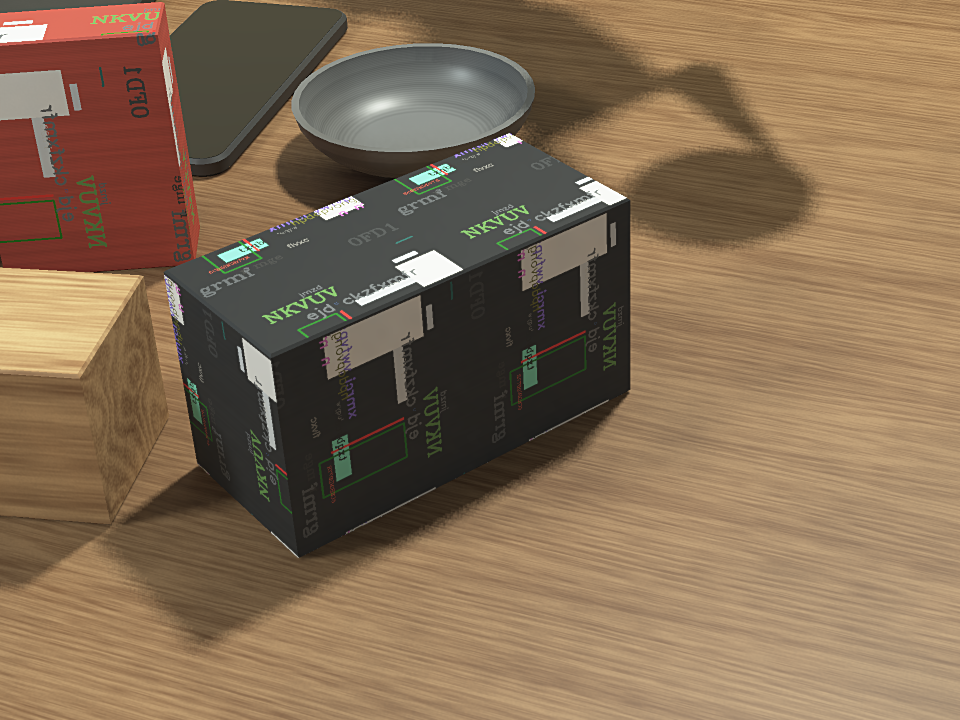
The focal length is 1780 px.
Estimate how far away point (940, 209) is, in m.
0.670
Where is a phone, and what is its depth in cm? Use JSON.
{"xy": [243, 71], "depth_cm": 78.1}
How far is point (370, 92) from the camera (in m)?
0.751
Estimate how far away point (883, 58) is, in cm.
77.9
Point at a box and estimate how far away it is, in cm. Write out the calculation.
Position in the image: (403, 336)
Edge pixels: (191, 430), (629, 255)
Apparent span = sqrt((629 - 191)**2 + (430 - 255)**2) = 472 px
True span ~ 14.5 cm
Depth = focal length * true span / apparent span = 1780 * 14.5 / 472 = 54.7 cm
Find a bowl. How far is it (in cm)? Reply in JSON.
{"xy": [411, 105], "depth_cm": 75.1}
